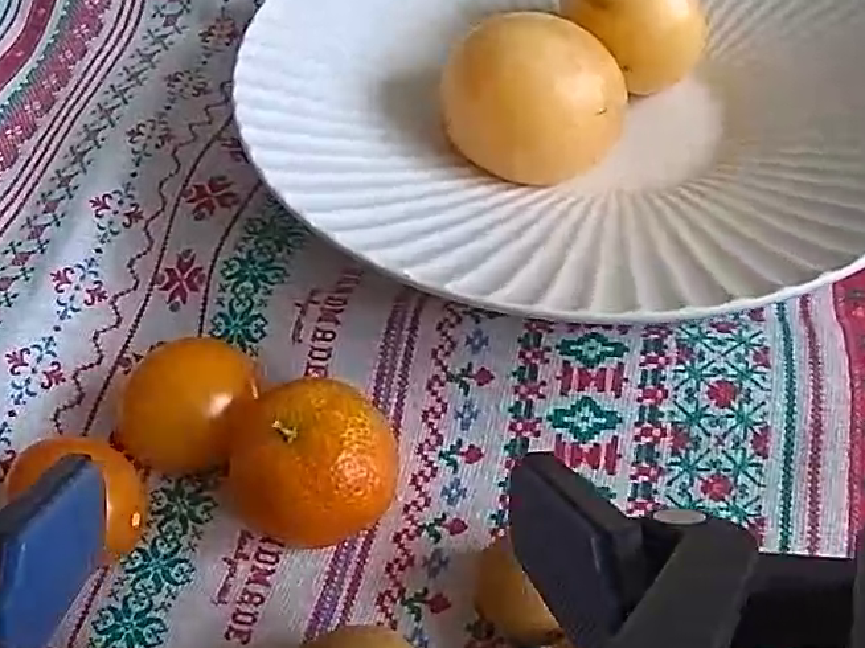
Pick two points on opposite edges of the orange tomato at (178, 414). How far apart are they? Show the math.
Real size ≈ 3.4 cm
Edges: (154, 468), (213, 338)
Apparent size = √((213 − 154)² + (468 − 338)²) = 143 px
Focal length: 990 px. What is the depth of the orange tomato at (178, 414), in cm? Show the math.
Depth = focal length × real size ÷ apparent size = 990 × 3.4 ÷ 143 = 23.5 cm
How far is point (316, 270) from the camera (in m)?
0.266
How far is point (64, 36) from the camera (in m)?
0.383
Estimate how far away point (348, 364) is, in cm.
24.1
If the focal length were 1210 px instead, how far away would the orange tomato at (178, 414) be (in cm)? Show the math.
Depth = focal length × real size ÷ apparent size = 1210 × 3.4 ÷ 143 = 28.8 cm
